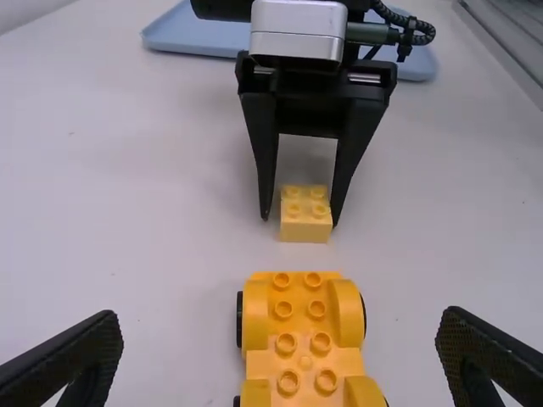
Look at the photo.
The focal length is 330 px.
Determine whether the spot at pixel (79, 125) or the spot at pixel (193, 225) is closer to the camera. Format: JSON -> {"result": "spot at pixel (193, 225)"}
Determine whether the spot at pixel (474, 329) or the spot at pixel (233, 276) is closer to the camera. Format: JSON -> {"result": "spot at pixel (474, 329)"}
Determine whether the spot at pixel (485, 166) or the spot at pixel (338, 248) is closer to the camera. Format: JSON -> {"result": "spot at pixel (338, 248)"}
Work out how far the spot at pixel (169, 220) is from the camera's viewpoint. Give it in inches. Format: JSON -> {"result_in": 8.7}
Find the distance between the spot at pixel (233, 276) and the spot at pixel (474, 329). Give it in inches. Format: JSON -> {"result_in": 5.4}
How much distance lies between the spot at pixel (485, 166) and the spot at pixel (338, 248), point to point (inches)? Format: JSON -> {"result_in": 6.9}
